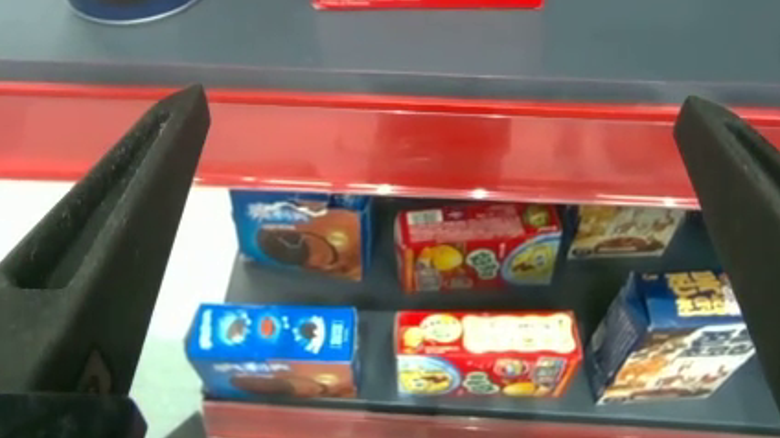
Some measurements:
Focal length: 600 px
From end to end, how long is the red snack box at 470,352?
145 mm

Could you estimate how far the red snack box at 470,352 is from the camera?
477 mm

